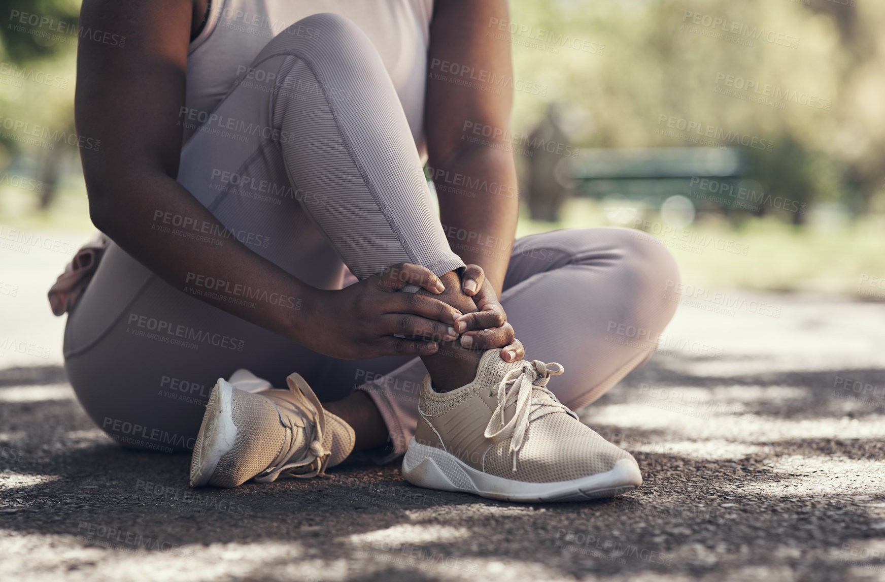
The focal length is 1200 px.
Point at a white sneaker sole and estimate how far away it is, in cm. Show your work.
Pixel: (511, 490)
Endpoints: (403, 471), (640, 484)
Size in pixels = √((640 − 403)² + (484 − 471)²) = 237 px
Real size ≈ 25.5 cm
Distance from the camera = focal length × real size / size in pixels = 1200 × 25.5 / 237 = 129.1 cm
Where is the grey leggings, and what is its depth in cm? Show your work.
Pixel: (326, 227)
Endpoints: (100, 266), (662, 249)
Size in pixels = √((662 − 100)² + (266 − 249)²) = 562 px
Real size ≈ 67.9 cm
Distance from the camera = focal length × real size / size in pixels = 1200 × 67.9 / 562 = 145.0 cm
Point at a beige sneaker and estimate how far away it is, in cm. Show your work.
Pixel: (512, 440)
Endpoints: (418, 419), (638, 467)
Size in pixels = √((638 − 418)² + (467 − 419)²) = 225 px
Real size ≈ 24.2 cm
Distance from the camera = focal length × real size / size in pixels = 1200 × 24.2 / 225 = 129.1 cm
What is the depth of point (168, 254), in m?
1.314
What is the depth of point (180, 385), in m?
1.488
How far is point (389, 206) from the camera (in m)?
1.296
